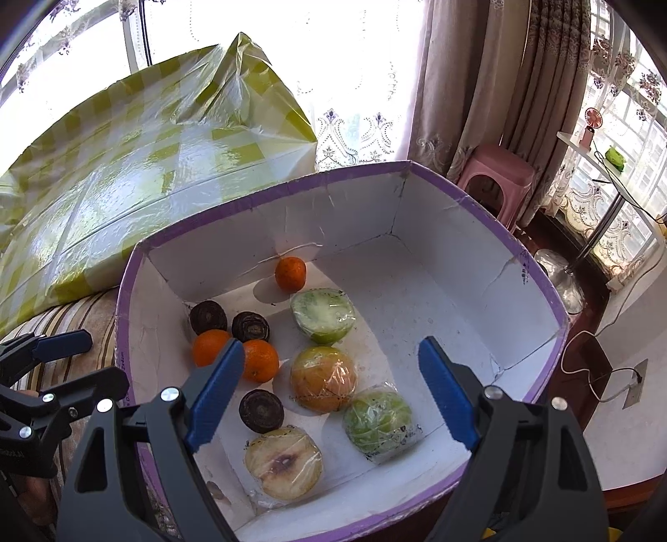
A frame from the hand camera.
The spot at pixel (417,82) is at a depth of 0.730 m.
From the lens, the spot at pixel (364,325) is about 0.265 m away.
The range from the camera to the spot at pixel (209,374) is 0.082 m.
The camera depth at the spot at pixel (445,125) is 0.800 m.
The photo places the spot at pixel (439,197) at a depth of 0.251 m.
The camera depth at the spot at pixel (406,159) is 1.034 m.
